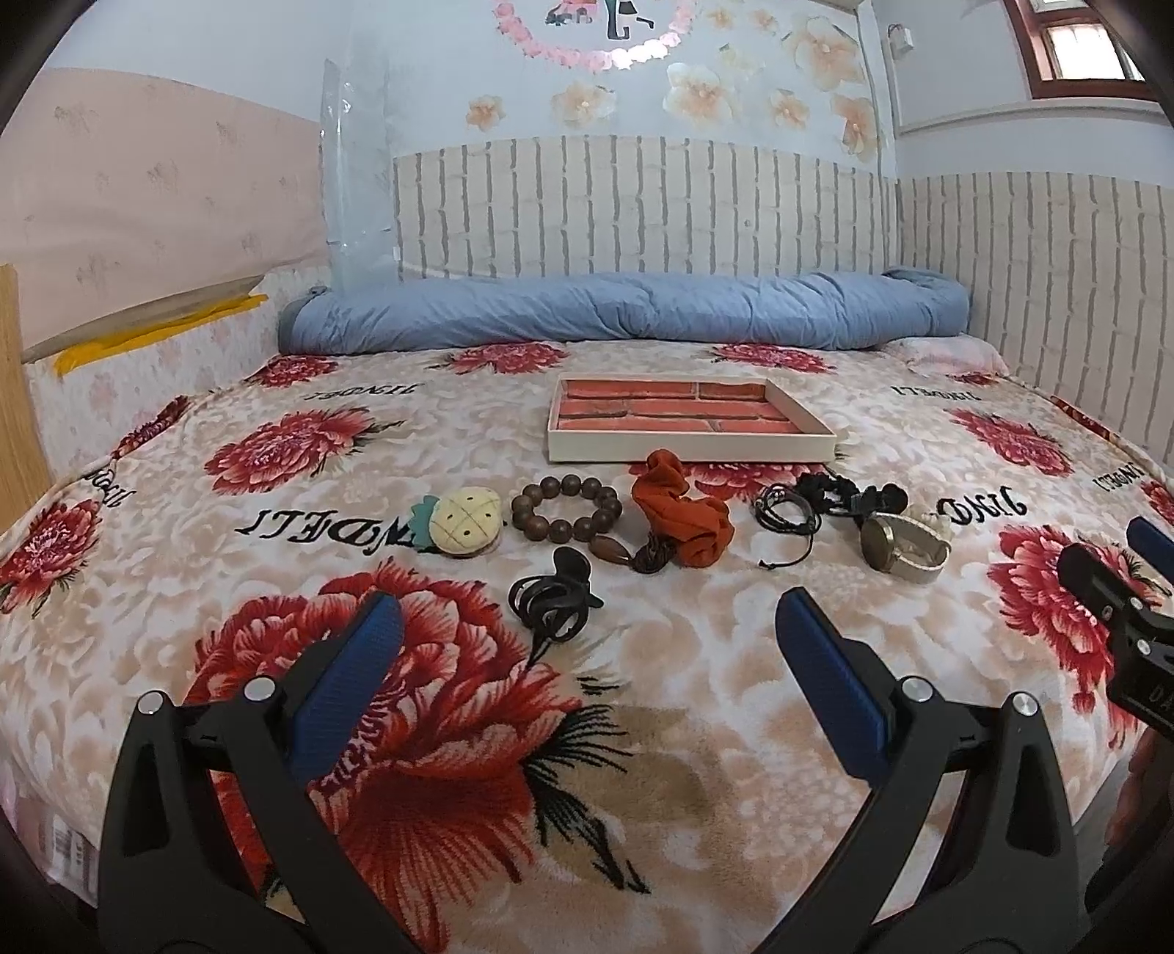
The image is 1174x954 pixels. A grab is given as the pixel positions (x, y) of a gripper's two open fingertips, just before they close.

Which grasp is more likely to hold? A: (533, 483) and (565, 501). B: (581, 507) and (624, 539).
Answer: A

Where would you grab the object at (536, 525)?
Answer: [[500, 510], [545, 509]]

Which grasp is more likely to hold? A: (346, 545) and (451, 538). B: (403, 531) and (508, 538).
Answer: B

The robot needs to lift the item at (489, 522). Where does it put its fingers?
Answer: [[401, 536], [511, 529]]

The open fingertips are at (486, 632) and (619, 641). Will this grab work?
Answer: No

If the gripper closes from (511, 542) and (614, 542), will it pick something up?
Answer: No

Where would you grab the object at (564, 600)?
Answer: [[500, 617], [598, 580]]

